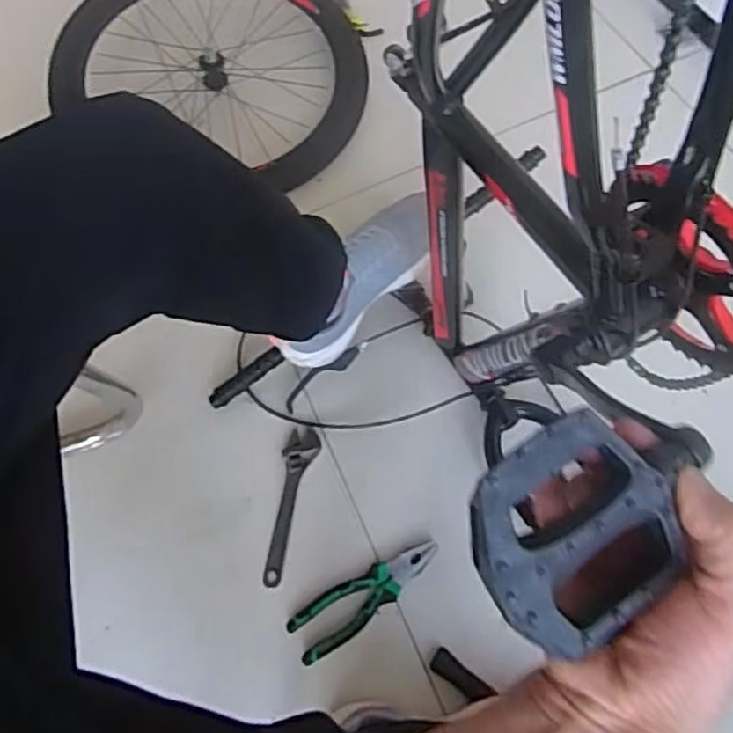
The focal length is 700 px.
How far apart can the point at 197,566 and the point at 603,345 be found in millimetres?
653

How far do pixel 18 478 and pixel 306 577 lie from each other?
1.605ft

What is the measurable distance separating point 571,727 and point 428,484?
59.3 cm

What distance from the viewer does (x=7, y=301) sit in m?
0.49

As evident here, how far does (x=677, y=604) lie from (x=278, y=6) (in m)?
1.19

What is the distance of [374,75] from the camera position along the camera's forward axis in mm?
1190

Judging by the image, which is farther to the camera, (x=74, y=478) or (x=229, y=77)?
(x=229, y=77)

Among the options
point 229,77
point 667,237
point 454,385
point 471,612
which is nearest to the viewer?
point 667,237

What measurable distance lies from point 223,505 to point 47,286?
51.5 centimetres

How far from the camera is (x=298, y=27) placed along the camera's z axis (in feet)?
3.85

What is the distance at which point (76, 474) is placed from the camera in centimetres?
97.8

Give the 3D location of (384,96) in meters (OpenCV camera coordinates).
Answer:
(0.031, -0.482, 1.169)

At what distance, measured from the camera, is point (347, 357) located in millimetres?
986

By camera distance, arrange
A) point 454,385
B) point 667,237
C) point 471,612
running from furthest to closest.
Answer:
point 454,385 > point 471,612 > point 667,237

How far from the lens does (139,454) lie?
0.99 m

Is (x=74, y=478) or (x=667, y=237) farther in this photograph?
(x=74, y=478)

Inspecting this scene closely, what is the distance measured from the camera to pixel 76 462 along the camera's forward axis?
981mm

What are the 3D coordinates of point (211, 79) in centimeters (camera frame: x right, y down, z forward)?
(-26.5, -49.6, 114.6)

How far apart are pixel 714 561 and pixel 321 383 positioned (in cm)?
72.1

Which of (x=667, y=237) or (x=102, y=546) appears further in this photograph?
(x=102, y=546)

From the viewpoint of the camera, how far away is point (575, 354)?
1.524 feet

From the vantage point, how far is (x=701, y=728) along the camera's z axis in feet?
0.99

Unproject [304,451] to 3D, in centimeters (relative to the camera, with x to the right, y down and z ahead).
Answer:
(-7.8, 9.7, 96.2)
